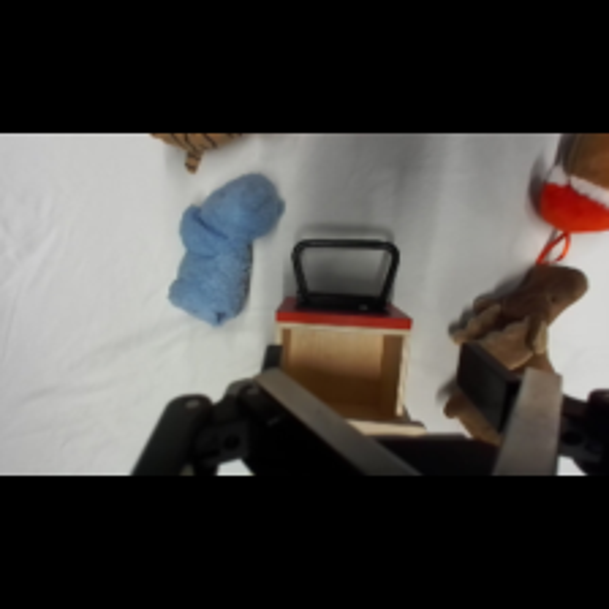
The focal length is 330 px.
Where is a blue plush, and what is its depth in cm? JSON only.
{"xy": [213, 284], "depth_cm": 30.2}
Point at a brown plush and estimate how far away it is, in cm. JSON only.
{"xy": [512, 327], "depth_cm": 31.7}
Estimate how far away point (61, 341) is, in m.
0.40
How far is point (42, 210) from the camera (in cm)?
35.6
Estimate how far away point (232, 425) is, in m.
0.10
